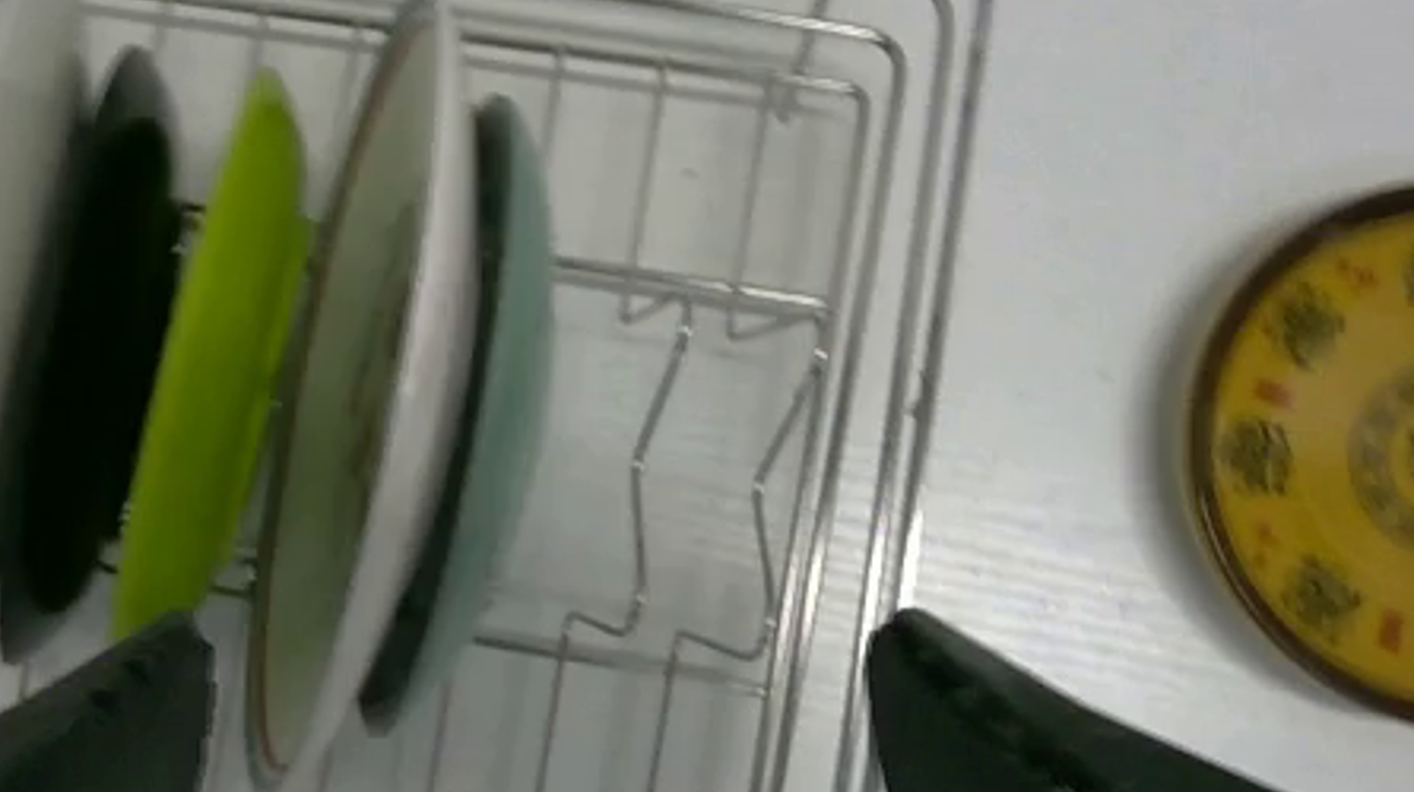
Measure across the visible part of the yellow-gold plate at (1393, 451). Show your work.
Physical span ~ 13.7 cm
Edges: (1368, 201), (1368, 698)
Span in the image = 698 - 201 = 497 px
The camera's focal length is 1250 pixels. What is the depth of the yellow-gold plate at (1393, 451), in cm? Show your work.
Distance = focal length * physical span / span in the image = 1250 * 13.7 / 497 = 34.5 cm
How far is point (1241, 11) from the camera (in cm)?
36.6
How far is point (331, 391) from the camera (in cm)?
28.2
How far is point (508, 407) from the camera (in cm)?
23.6
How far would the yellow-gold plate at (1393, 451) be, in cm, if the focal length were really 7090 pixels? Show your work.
Distance = focal length * physical span / span in the image = 7090 * 13.7 / 497 = 195.4 cm
